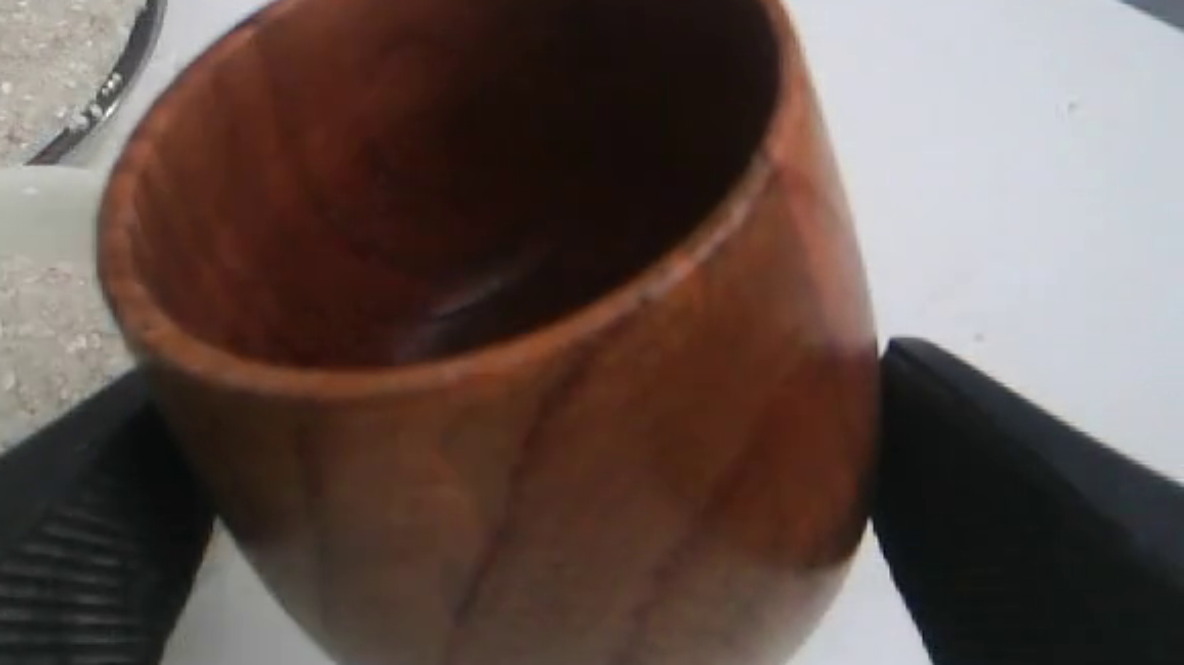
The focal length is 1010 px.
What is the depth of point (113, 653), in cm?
9.5
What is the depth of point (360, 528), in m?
0.08
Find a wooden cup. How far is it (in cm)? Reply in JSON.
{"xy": [481, 267], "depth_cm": 14.0}
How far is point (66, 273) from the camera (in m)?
0.25
